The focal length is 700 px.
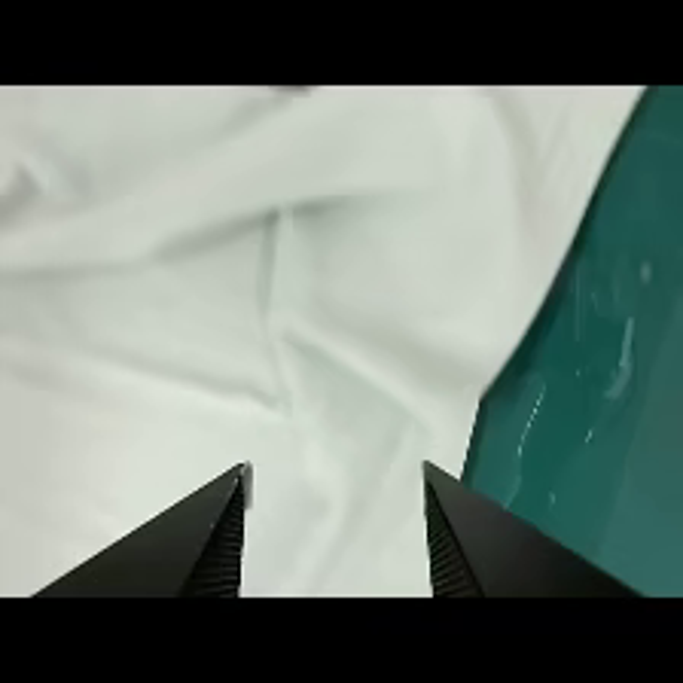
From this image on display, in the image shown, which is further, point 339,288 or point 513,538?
point 339,288

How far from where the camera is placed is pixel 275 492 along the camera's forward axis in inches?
14.21

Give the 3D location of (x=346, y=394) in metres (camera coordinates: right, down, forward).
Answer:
(0.024, 0.007, 0.338)

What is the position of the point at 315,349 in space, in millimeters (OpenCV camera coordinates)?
(9, -15, 335)

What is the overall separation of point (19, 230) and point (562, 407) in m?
0.282

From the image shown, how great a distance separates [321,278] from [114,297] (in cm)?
11.0

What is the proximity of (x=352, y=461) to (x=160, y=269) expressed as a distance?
13.6 cm

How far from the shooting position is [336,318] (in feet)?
1.080

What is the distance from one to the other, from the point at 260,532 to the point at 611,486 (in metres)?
0.172

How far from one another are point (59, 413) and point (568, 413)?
0.263 meters

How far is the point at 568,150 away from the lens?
0.287 m

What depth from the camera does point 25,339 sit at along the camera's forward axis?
0.382 metres

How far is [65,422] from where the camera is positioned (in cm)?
38.5

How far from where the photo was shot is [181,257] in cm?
34.5

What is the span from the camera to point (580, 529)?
12.65 inches

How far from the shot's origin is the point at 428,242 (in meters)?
0.310

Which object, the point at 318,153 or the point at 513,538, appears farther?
the point at 318,153

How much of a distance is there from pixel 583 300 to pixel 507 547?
0.208 metres

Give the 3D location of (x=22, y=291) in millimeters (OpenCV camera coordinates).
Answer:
(-147, -47, 375)

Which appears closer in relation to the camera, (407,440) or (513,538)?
(513,538)

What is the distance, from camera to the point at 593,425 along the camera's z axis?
0.310 metres
